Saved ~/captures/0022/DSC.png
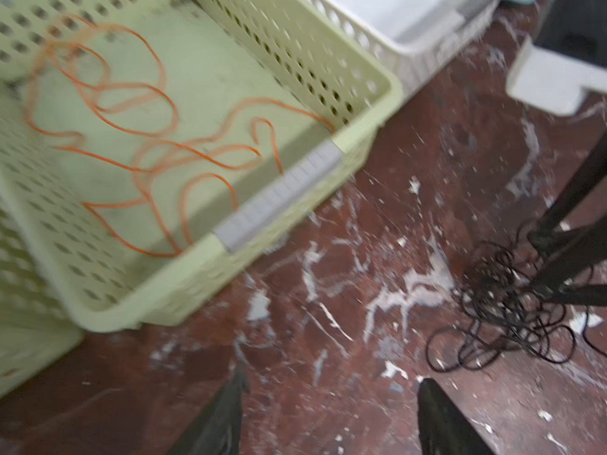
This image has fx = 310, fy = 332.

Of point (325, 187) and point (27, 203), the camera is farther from point (325, 187).
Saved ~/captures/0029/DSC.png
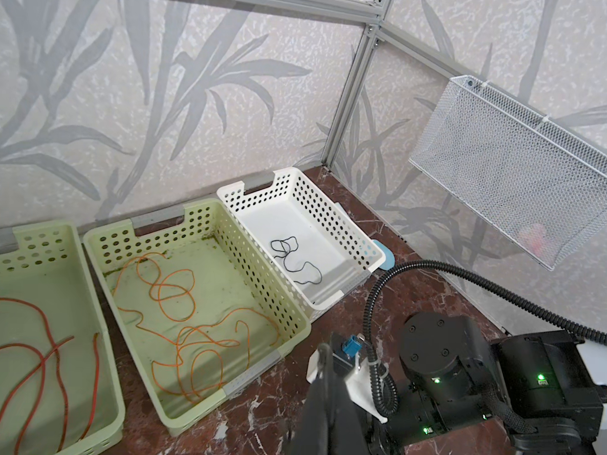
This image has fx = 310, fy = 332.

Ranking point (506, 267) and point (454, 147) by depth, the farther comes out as point (506, 267).
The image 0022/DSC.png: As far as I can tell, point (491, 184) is 258 mm from the camera.
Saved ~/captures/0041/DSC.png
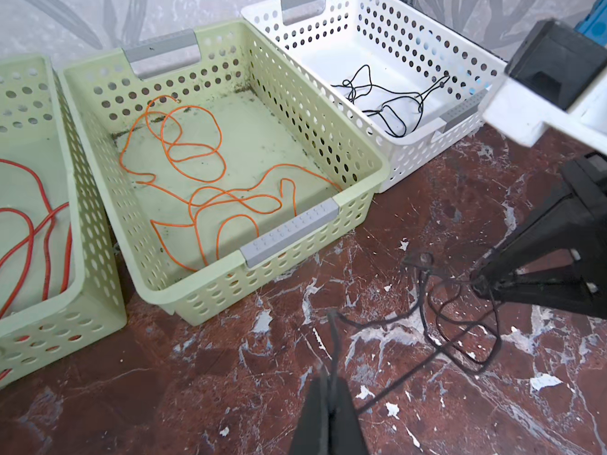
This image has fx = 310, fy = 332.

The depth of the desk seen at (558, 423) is 229 mm.
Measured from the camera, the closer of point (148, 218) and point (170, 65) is point (148, 218).
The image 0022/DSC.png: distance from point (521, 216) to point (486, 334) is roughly 102 mm
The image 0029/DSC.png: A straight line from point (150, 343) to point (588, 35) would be 841 mm long.
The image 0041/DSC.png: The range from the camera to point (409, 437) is 229 mm.
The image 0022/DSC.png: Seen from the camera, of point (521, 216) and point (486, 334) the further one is point (521, 216).
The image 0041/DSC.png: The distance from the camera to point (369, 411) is 239 mm.
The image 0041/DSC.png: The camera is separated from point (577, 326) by 266 mm.
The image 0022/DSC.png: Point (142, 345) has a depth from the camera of 217 mm.
